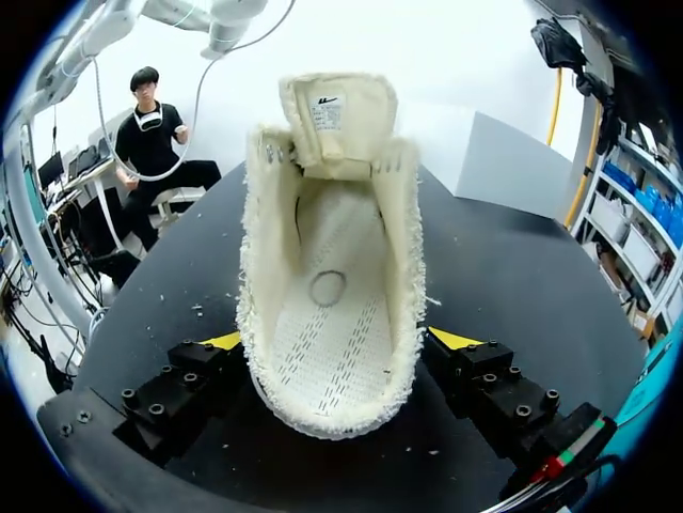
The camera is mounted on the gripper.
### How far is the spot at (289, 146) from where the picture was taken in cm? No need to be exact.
around 14 cm

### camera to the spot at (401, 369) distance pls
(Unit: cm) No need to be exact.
around 7 cm

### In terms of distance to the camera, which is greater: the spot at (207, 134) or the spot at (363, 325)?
the spot at (207, 134)

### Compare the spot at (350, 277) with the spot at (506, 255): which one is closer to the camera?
the spot at (350, 277)

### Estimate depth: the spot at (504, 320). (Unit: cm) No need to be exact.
around 14 cm

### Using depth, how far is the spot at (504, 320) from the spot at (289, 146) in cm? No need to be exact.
around 20 cm

